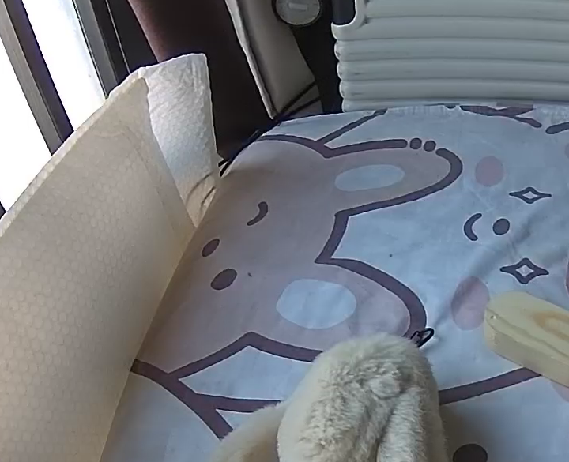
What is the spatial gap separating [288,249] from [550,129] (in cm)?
30.6

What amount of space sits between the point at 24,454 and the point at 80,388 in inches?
2.86

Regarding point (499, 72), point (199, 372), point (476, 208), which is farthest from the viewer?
point (499, 72)

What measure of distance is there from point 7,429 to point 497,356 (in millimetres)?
344

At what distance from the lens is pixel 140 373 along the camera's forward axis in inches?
18.43

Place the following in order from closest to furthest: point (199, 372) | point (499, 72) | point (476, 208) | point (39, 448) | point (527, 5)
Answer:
point (39, 448), point (199, 372), point (476, 208), point (527, 5), point (499, 72)

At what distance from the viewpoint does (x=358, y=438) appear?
28.6cm

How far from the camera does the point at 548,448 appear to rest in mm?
319

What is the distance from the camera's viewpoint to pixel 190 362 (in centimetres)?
45.5

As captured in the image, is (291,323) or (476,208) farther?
(476,208)

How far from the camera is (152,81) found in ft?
1.811

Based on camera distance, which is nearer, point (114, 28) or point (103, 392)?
point (103, 392)

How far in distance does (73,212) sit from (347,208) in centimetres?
24.7

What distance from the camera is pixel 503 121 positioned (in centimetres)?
59.7

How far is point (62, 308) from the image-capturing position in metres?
0.417

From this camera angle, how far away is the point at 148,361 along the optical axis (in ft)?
1.557

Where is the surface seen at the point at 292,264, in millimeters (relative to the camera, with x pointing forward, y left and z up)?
(503, -6, -28)

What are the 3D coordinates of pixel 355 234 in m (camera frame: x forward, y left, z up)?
(0.515, -0.061, -0.003)

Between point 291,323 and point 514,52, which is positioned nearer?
point 291,323

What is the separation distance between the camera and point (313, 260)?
50.2 cm

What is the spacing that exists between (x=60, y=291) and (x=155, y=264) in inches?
5.00

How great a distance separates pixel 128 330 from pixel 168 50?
306mm

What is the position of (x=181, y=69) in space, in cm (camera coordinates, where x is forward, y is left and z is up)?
(55.6, 10.3, 15.9)
